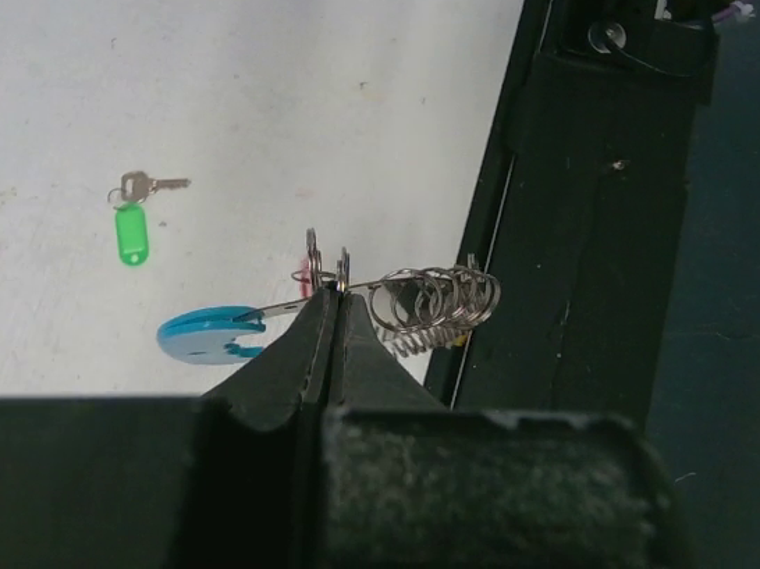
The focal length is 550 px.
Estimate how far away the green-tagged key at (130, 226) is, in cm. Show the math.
True size ~ 4.7 cm
Edges: (128, 203), (135, 264)
Size in pixels = sqrt((135 - 128)**2 + (264 - 203)**2) = 61 px
Distance = focal length * true size / size in pixels = 550 * 4.7 / 61 = 42.4 cm
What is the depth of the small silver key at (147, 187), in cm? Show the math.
True size ~ 5.0 cm
Edges: (121, 187), (185, 187)
Size in pixels = 185 - 121 = 64 px
Distance = focal length * true size / size in pixels = 550 * 5.0 / 64 = 43.0 cm
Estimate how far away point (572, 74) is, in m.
0.437
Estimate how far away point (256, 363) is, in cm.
9.4
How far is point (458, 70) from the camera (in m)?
0.440
